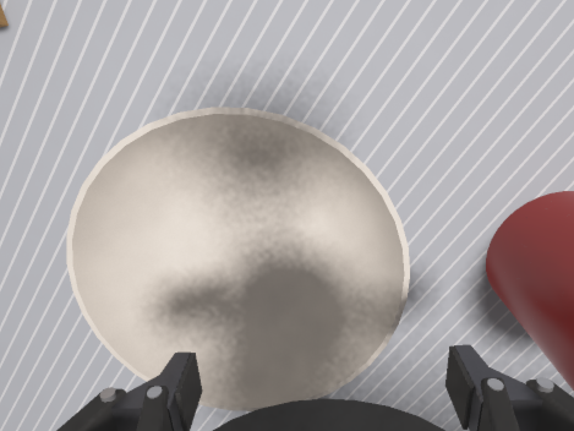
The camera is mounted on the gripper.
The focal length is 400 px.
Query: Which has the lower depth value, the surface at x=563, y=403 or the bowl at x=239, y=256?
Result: the surface at x=563, y=403
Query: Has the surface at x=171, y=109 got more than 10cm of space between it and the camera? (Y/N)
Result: Y
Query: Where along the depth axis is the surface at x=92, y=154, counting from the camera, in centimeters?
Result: 23.4cm
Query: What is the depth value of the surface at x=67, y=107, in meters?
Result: 0.225m
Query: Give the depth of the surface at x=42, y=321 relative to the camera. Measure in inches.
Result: 11.0in
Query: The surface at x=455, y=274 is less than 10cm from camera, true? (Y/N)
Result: N
